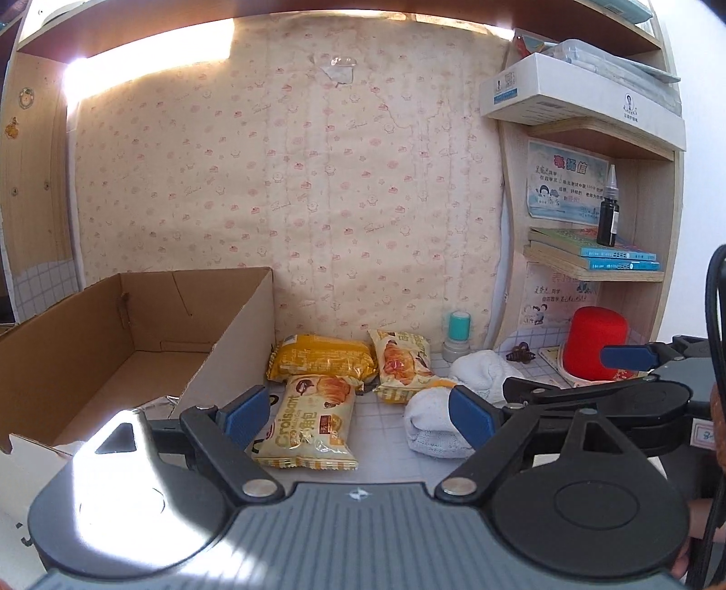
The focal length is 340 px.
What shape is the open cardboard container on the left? Rectangular box
The yellow pack @ (320, 356) is how far from the camera (cm)? 35.8 cm
Estimate how far the spot at (251, 280) lies from the yellow pack @ (320, 356) in the physical scene. (in cm) 12.4 cm
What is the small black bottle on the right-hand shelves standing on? It is standing on a small stack of books.
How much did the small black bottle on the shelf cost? The photo doesn't show what the black bottle cost, so I can't tell.
